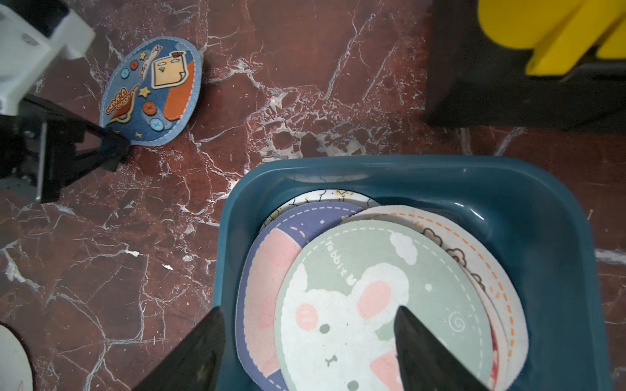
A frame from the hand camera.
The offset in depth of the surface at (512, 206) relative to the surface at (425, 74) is -62 mm.
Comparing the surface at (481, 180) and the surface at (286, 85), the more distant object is the surface at (286, 85).
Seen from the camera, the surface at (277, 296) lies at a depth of 211 mm.
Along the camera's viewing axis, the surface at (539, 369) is 161 mm out.
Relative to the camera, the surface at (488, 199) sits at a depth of 182 mm.
